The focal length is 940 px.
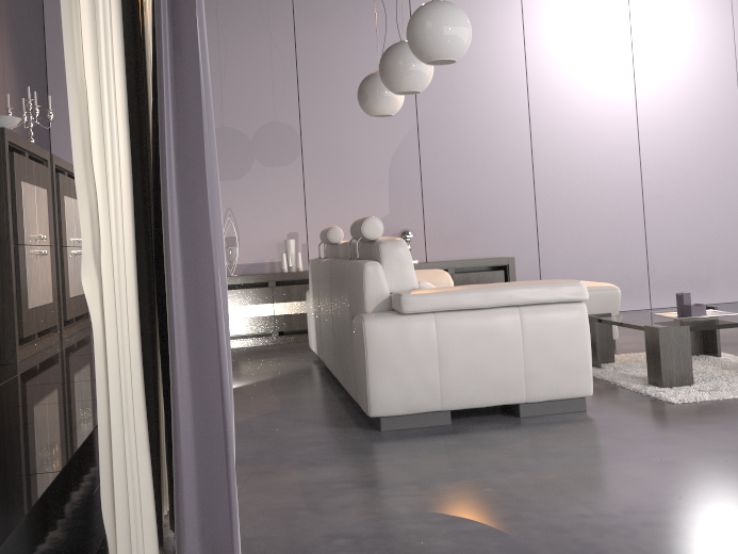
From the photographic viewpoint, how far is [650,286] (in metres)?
8.32

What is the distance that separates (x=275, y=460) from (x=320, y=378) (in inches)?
78.7

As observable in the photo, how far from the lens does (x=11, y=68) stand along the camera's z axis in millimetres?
6317

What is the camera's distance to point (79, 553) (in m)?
2.21

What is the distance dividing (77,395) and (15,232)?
1564mm

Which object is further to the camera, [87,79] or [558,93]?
[558,93]

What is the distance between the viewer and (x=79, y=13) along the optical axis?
165cm

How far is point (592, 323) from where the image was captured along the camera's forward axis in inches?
195

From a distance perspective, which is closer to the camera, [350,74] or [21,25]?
[21,25]

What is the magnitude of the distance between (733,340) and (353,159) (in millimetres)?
3480

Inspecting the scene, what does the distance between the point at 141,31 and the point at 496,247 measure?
5.85 metres

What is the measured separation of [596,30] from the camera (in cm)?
819

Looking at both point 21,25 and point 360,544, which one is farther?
point 21,25

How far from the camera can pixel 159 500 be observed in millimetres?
2294

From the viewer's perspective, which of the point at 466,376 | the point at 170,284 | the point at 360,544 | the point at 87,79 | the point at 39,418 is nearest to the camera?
the point at 87,79

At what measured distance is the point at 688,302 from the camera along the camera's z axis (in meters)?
4.58

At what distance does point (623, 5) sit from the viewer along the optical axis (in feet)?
27.0

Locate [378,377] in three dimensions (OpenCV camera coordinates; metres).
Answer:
(0.04, 0.39, 3.70)

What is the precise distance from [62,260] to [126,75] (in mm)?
3617

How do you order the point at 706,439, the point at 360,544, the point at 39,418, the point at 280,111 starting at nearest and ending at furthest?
the point at 360,544 < the point at 39,418 < the point at 706,439 < the point at 280,111

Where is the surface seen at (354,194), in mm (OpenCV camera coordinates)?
(-125, -696, 7925)

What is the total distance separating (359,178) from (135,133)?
5713 millimetres

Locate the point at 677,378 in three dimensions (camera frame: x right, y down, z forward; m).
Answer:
(1.38, 0.45, 4.20)
